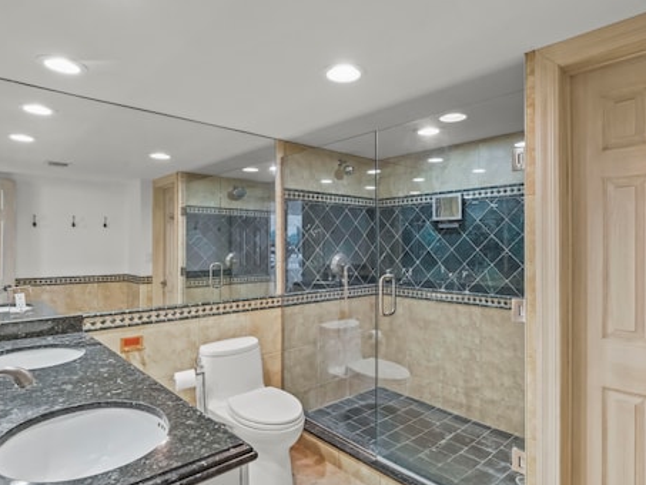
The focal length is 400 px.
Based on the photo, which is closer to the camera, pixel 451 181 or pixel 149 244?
pixel 149 244

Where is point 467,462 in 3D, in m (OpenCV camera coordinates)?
(0.87, 1.33, 2.36)

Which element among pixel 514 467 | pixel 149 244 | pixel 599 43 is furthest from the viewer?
pixel 149 244

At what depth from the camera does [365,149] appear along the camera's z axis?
119 inches

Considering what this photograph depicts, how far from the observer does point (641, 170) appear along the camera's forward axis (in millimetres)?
1448

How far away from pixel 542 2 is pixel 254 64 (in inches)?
42.8

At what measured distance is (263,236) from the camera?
3014 millimetres

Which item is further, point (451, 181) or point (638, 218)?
point (451, 181)

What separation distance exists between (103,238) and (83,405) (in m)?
1.25

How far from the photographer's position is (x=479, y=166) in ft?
9.23

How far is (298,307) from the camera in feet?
10.1

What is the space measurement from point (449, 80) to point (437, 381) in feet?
7.16

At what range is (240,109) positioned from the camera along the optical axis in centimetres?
229

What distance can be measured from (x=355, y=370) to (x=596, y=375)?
6.38 feet

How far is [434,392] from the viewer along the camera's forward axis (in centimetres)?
306

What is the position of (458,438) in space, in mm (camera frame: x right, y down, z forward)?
(922, 1333, 2667)

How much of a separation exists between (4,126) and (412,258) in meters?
2.63

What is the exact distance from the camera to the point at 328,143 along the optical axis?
3.07 metres

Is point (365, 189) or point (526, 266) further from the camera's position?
point (365, 189)

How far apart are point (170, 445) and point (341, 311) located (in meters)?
2.26

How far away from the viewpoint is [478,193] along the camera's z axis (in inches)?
112

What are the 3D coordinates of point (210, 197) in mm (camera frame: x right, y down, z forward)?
(-781, -308, 2870)

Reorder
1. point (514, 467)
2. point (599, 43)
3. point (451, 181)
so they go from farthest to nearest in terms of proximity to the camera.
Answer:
point (451, 181) → point (514, 467) → point (599, 43)
